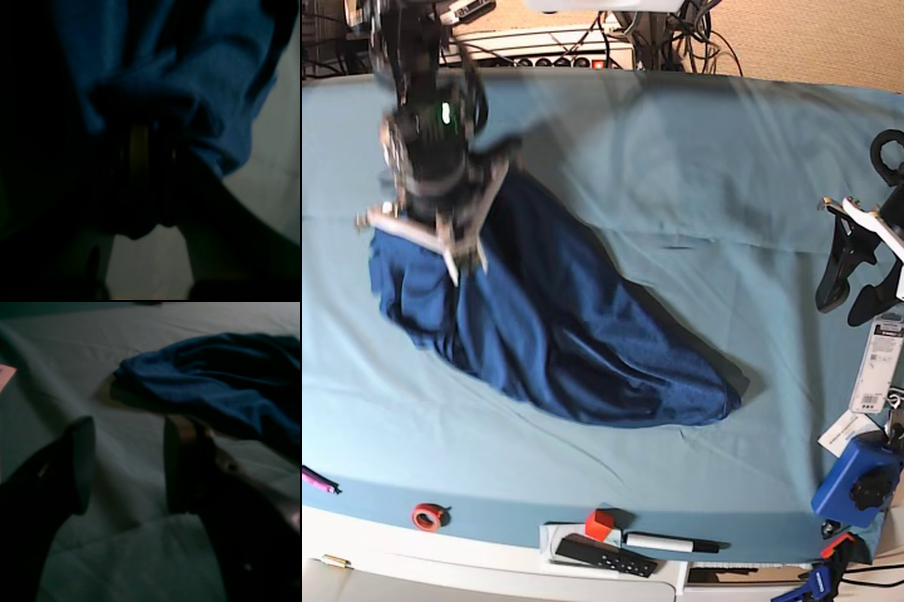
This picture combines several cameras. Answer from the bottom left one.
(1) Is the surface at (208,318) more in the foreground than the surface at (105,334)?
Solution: Nope
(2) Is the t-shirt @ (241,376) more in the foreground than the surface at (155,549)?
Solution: Nope
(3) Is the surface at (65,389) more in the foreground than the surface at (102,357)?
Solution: Yep
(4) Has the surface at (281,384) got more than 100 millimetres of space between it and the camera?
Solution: Yep
